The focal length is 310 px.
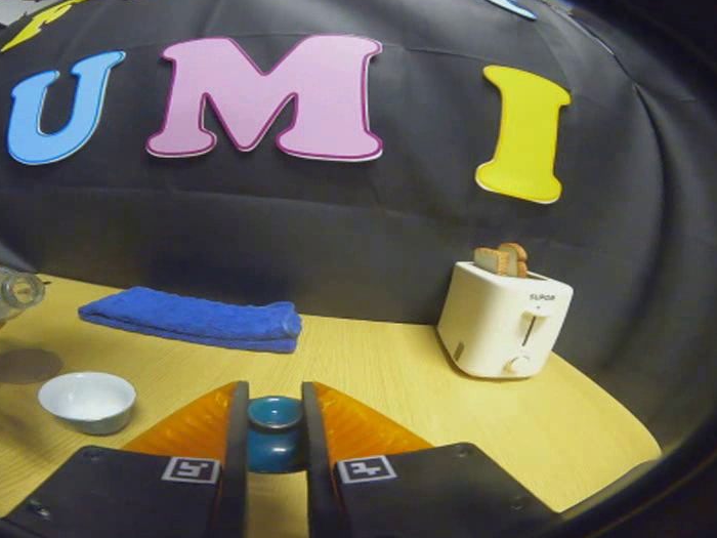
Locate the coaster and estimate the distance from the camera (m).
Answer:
(24, 366), 0.164 m

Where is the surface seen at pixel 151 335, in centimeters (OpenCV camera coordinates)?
(-28.3, 10.6, 35.2)

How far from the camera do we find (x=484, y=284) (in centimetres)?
37.0

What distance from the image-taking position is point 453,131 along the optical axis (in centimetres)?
43.9

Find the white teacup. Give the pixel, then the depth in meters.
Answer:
(86,399), 0.163 meters

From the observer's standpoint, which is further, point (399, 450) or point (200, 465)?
point (399, 450)

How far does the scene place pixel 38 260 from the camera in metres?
0.441

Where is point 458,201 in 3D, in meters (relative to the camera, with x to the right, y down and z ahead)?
(0.173, -0.125, 0.482)

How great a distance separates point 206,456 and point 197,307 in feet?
1.443

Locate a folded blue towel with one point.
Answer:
(191, 318)

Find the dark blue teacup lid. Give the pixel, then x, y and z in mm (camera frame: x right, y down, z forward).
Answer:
(275,435), at (-29, 75, 103)

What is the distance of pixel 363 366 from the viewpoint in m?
0.377

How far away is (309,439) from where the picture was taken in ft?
0.291

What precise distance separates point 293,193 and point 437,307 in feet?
1.104

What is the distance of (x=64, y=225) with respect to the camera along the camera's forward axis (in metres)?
0.425

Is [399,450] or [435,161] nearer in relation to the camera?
[399,450]

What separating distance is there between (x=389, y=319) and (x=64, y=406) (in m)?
0.514

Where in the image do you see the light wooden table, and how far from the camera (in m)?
(395,382), 0.346 m

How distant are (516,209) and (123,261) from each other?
2.480 ft

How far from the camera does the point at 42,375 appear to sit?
170mm

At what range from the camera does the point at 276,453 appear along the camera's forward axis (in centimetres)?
9.6

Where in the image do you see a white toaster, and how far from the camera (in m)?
(504,330), 0.349 m

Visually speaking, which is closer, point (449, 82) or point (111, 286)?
point (449, 82)
